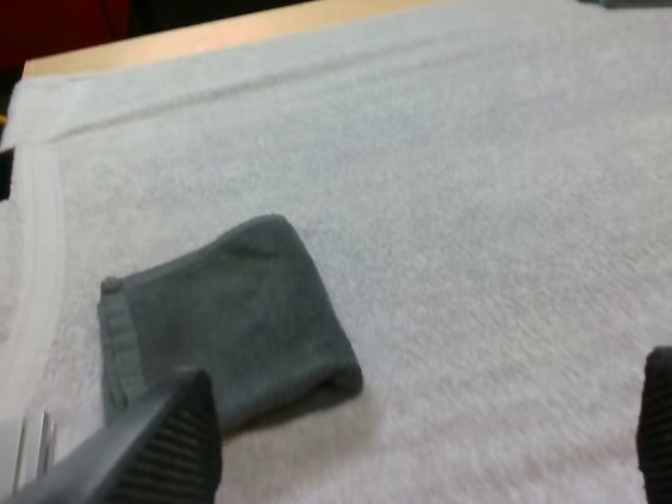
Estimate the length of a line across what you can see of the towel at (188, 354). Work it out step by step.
Physical span ≈ 14.1 cm
Endpoints: (104, 389), (328, 297)
Apparent span = √((328 − 104)² + (389 − 297)²) = 242 px
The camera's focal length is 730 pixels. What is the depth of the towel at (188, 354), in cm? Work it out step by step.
Distance = focal length × physical span ÷ apparent span = 730 × 14.1 ÷ 242 = 42.5 cm
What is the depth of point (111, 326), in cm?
46.5
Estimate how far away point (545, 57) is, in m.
0.658
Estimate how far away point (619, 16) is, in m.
0.693
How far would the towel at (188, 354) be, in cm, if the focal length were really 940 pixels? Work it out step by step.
Distance = focal length × physical span ÷ apparent span = 940 × 14.1 ÷ 242 = 54.8 cm
